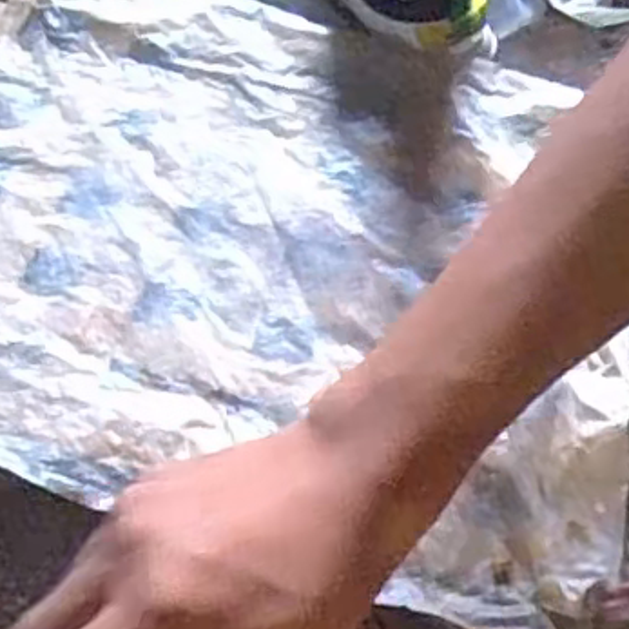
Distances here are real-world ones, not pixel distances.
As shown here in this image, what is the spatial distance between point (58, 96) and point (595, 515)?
0.467m

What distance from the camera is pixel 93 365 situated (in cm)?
66.4

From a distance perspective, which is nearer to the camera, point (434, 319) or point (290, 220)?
point (434, 319)

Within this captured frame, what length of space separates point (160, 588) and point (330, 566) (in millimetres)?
52

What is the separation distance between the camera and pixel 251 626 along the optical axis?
30.9cm

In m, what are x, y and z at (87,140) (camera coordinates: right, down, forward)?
(-0.165, -0.127, 0.722)

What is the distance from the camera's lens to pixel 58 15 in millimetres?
747

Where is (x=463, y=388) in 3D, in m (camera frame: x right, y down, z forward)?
(0.046, 0.022, 0.318)

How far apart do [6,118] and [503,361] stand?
52.8cm

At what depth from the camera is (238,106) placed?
0.725m

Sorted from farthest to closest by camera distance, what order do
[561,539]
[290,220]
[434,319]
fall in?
[290,220], [561,539], [434,319]

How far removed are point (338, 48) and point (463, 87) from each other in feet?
0.322

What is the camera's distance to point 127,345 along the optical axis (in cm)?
66.9

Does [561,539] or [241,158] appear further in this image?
[241,158]

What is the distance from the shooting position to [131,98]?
2.397 ft

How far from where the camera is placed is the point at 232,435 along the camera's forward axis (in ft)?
2.101

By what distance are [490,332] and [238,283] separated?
38.3 cm

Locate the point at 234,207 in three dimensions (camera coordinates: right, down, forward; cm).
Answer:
(-5.5, -7.6, 69.7)

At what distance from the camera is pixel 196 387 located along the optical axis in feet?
2.157

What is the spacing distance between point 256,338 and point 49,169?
0.199 metres

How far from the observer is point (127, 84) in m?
0.735

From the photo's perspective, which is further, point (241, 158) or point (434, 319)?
point (241, 158)

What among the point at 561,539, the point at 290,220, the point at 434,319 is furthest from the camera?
the point at 290,220
